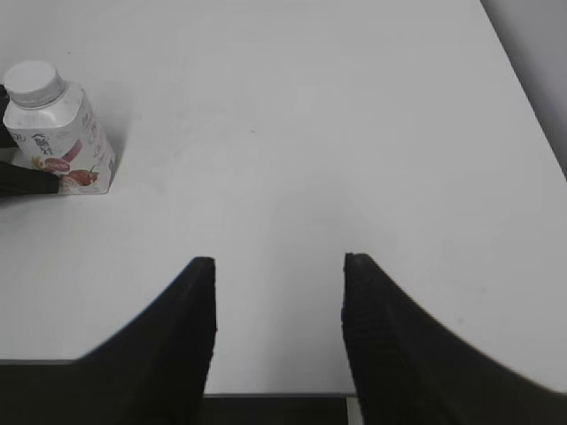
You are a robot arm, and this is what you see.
From the lens, the spot at pixel column 37, row 311 is about 35.5 cm away.
The nearer to the camera, of the spot at pixel column 107, row 315 and the spot at pixel column 474, row 85, is the spot at pixel column 107, row 315.
The 3D distance between the bottle @ column 62, row 146 and the spot at pixel column 107, row 315 comes to 14.3 cm.
The Euclidean distance from the spot at pixel column 185, row 112 to the spot at pixel column 59, row 306 measures 23.7 cm.
Looking at the bottle @ column 62, row 146 and the spot at pixel column 185, row 112, the one further back is the spot at pixel column 185, row 112.
